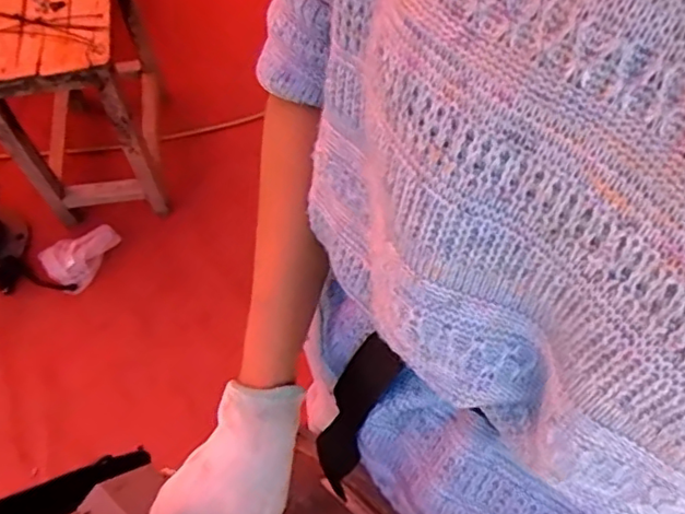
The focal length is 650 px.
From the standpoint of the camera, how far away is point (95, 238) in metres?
1.365

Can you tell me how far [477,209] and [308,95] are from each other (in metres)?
0.163

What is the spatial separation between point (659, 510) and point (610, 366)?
0.233 feet

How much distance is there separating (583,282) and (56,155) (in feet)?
4.771

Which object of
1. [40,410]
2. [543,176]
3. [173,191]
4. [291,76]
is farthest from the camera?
[173,191]

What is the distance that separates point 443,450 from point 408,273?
0.128 m

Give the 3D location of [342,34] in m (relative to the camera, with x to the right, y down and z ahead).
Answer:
(0.000, -0.090, 0.258)

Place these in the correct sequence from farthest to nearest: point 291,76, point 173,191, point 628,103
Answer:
point 173,191
point 291,76
point 628,103

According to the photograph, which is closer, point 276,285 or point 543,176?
point 543,176

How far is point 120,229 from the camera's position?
54.63 inches

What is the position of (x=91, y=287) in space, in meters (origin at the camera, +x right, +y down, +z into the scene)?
(-0.533, 0.063, 1.351)

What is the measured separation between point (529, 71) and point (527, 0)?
0.018 metres

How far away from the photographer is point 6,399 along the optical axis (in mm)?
1248

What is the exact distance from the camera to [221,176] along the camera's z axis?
1.452 m

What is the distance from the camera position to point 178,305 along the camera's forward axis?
1.310m

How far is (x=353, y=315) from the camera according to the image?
0.357 metres

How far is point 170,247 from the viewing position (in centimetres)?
137.2

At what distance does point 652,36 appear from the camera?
0.491 ft

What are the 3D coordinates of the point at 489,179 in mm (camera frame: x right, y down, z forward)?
(44, -23, 196)

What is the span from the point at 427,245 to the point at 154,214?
4.141 ft

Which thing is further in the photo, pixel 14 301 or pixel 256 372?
pixel 14 301

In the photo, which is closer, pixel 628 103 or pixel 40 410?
pixel 628 103

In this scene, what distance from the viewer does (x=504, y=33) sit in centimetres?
17.4
